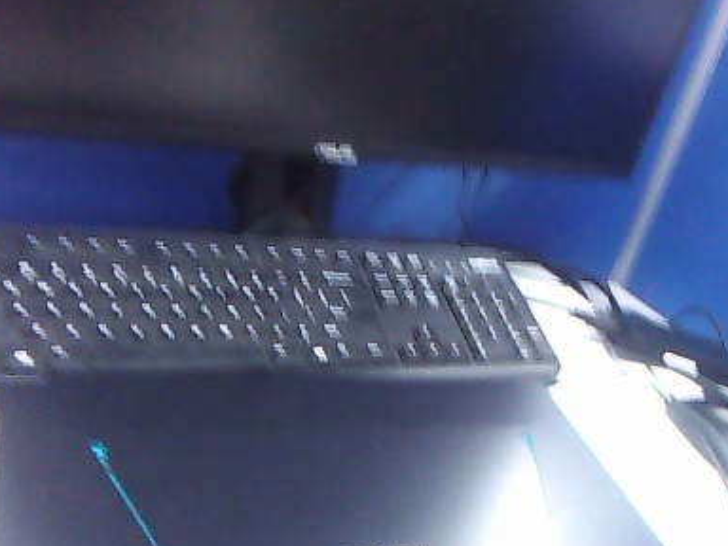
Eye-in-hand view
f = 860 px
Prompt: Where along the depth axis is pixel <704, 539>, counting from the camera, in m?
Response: About 0.539m

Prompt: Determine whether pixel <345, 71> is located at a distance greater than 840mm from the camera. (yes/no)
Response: No

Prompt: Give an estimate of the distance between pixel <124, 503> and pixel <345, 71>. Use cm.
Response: About 33.1cm

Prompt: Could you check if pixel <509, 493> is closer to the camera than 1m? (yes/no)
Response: Yes

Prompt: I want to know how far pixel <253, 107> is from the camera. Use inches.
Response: About 23.6in

